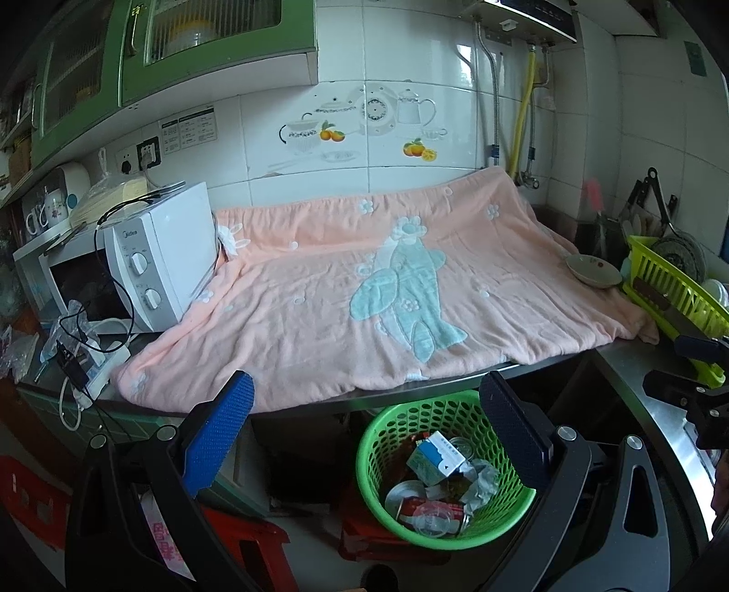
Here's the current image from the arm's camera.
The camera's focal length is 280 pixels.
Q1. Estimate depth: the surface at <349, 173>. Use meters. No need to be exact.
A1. Around 0.70 meters.

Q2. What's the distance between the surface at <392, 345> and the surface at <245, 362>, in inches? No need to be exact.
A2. Around 9 inches.

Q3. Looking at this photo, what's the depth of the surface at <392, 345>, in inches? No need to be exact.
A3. Around 17 inches.

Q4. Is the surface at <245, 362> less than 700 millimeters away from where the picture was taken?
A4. Yes.

